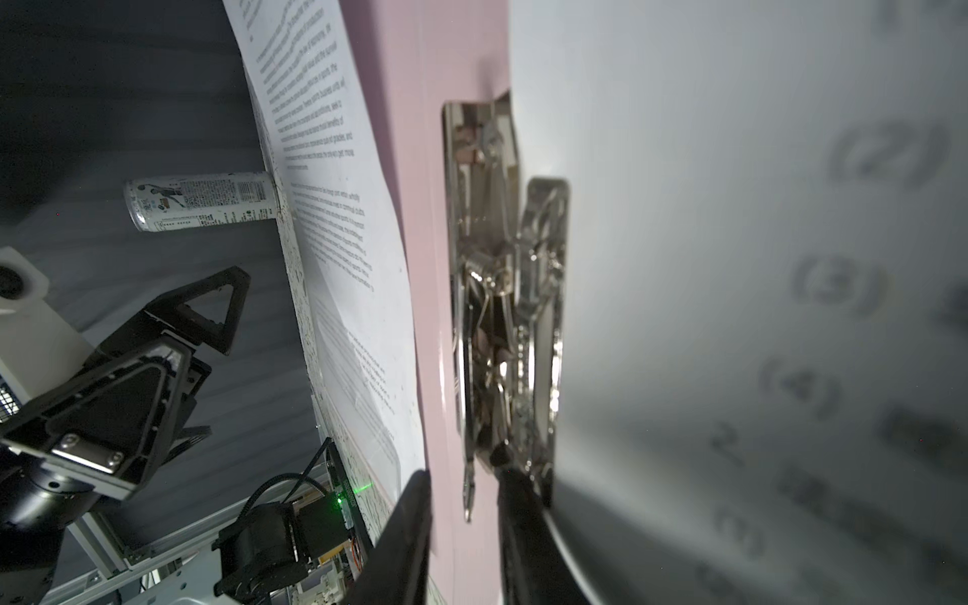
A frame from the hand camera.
What horizontal-and-vertical displacement aligns the gripper with the metal clip at x=503, y=293? Give it in centimeters. Roughly is fine. Answer in JSON. Positive means right and down. -> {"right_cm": 1, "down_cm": -5}
So how far away from us is the metal clip at x=503, y=293 in this picture? Give it in centimeters. Roughly is fine. Answer in JSON. -> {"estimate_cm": 7}
